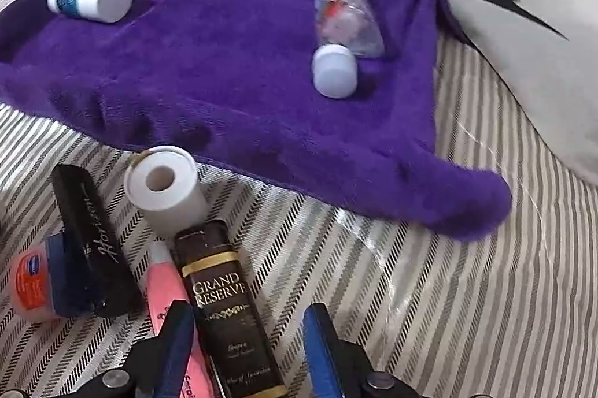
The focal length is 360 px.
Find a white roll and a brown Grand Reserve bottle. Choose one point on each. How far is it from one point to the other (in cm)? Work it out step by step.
White roll: at (162, 182), depth ~ 13.8 cm
Brown Grand Reserve bottle: at (233, 338), depth ~ 12.4 cm
Difference across the image ~ 6.5 cm
Depth difference = 13.8 - 12.4 = 1.4 cm
Distance = sqrt(difference across the image**2 + depth difference**2) = sqrt(6.5**2 + 1.4**2) = 6.6 cm
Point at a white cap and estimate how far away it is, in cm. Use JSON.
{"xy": [332, 62], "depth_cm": 16.6}
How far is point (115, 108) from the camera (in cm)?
15.2
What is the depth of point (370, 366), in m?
0.083
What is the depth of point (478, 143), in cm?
17.1
